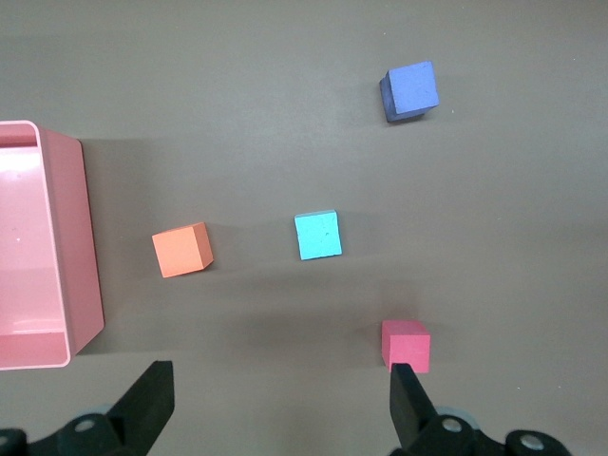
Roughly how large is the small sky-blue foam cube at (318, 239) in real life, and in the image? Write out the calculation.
Actual span: about 6.0 cm
Opposite edges: (315, 213), (321, 256)
Span in pixels = sqrt((321 - 315)^2 + (256 - 213)^2) = 43 px
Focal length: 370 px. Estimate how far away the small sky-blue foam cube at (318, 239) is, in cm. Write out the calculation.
Distance from the camera = focal length * actual span / span in pixels = 370 * 6.0 / 43 = 51.6 cm
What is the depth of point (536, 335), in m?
0.59
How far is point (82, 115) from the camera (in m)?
0.55
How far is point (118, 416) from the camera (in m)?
0.11
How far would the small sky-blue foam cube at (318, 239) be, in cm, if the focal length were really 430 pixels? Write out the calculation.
Distance from the camera = focal length * actual span / span in pixels = 430 * 6.0 / 43 = 60.0 cm
